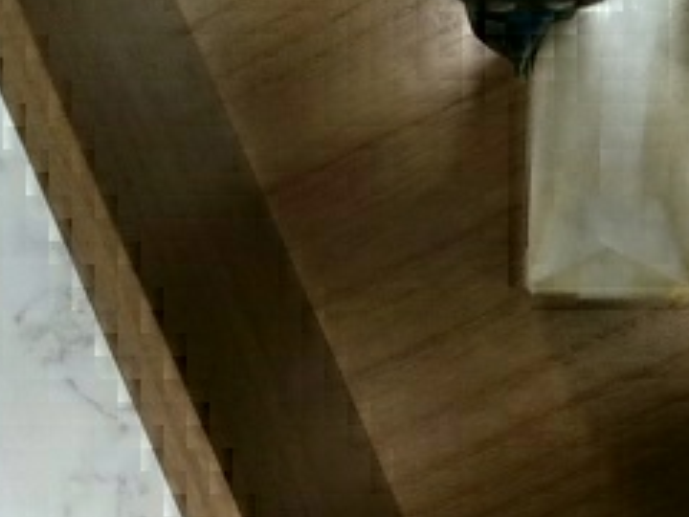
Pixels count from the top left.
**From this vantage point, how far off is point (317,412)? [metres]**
0.187 m

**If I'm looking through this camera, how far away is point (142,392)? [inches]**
5.4 in

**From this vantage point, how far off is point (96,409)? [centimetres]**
25.8 cm

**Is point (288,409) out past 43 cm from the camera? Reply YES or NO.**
NO

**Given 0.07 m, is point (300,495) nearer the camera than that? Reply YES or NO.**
NO

